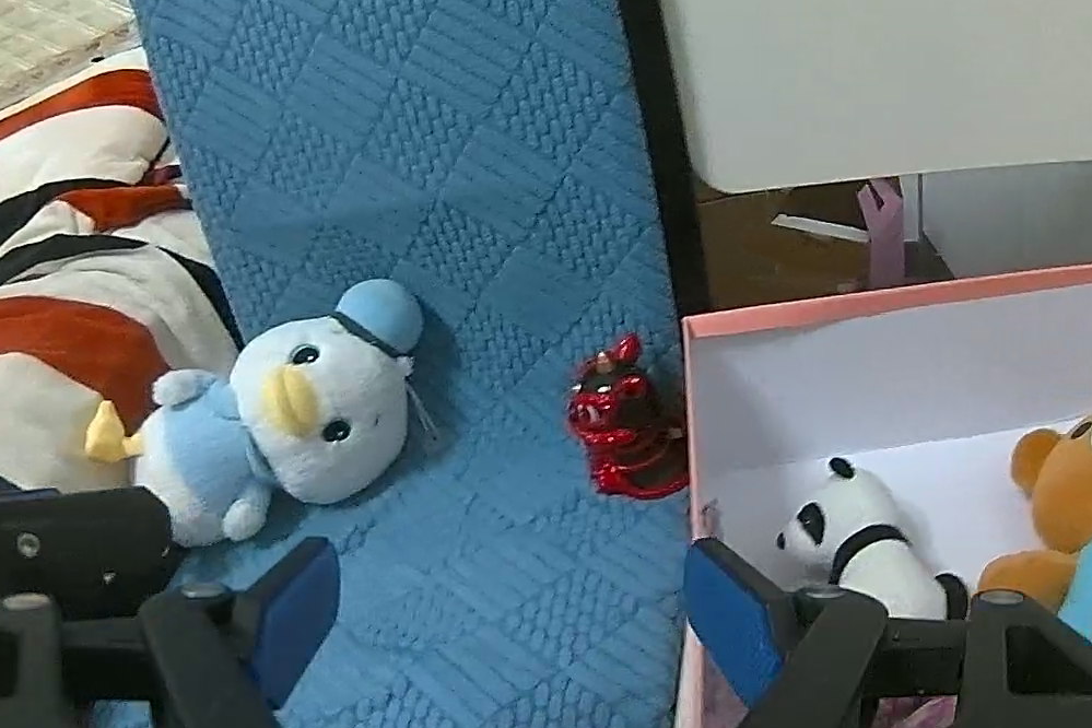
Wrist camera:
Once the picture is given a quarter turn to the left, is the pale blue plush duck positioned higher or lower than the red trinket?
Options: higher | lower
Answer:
lower
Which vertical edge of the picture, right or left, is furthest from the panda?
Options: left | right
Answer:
left
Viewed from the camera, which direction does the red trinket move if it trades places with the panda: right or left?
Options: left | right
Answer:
right
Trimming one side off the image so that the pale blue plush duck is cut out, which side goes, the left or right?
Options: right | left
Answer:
left
